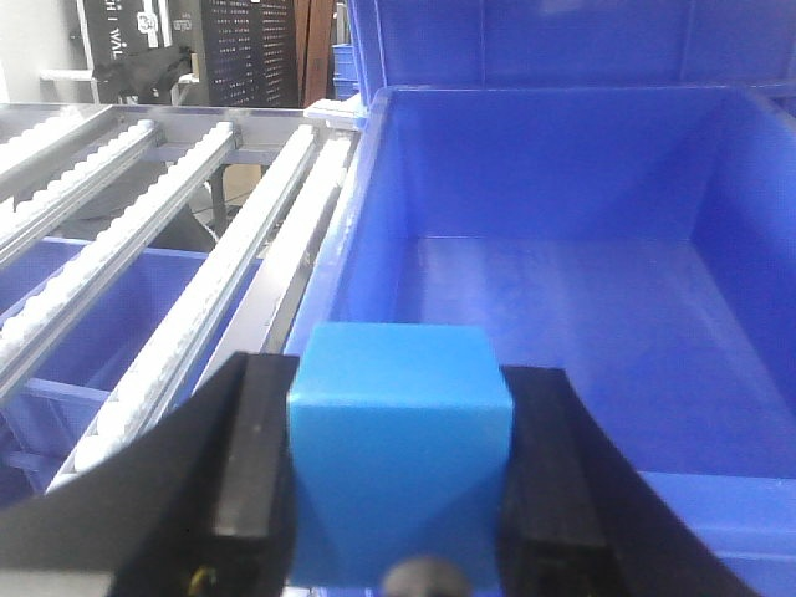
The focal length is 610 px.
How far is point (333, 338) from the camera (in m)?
0.11
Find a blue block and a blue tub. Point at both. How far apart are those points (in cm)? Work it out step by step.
Blue block: at (398, 449), depth ≈ 8.9 cm
Blue tub: at (560, 286), depth ≈ 59.5 cm
Gap in the image plane ≈ 17.0 cm
Depth gap = 59.5 − 8.9 = 50.6 cm
Straight-line distance = √(gap in the image plane² + depth gap²) = √(17.0² + 50.6²) = 53.4 cm
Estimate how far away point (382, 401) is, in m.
0.09
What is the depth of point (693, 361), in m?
0.50
